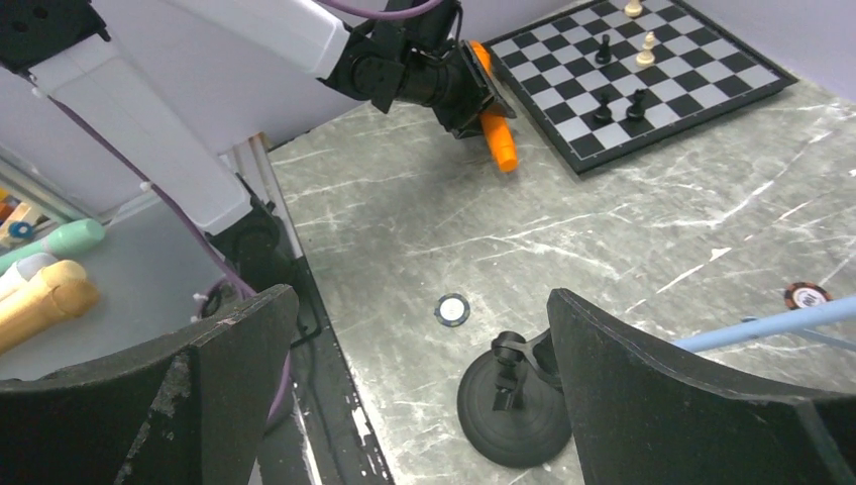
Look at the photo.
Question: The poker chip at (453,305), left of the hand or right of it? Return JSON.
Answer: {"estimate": "right"}

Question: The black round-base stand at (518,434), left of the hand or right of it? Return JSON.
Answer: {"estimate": "right"}

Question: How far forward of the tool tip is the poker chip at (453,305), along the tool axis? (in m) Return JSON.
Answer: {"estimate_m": 0.186}

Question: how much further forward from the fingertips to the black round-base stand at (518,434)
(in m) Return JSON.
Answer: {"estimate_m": 0.042}

